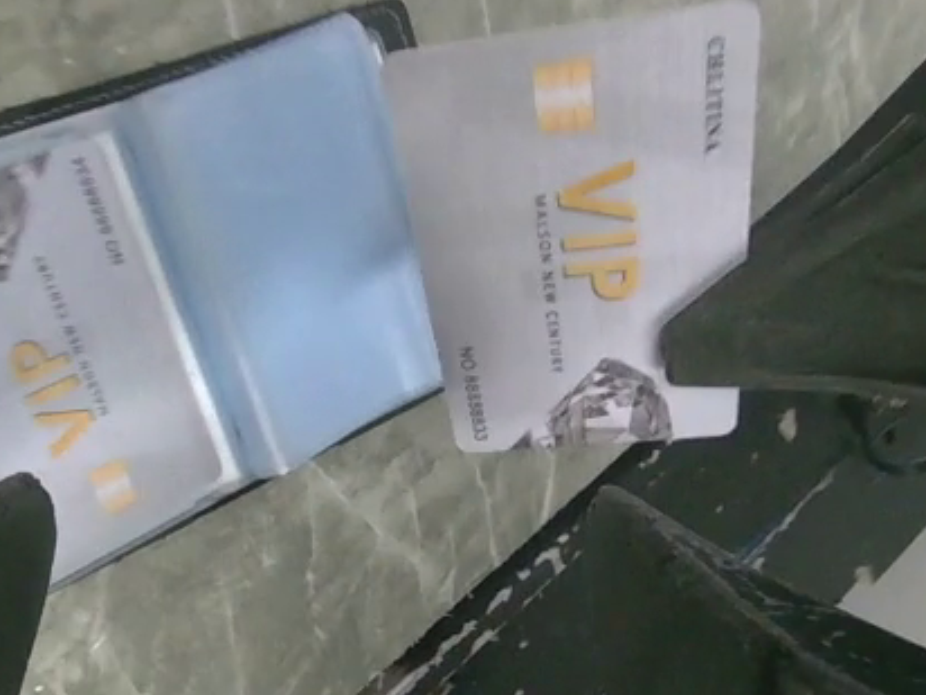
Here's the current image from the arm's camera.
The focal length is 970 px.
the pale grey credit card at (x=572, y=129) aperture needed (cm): 5.4
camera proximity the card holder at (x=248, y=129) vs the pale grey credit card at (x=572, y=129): pale grey credit card
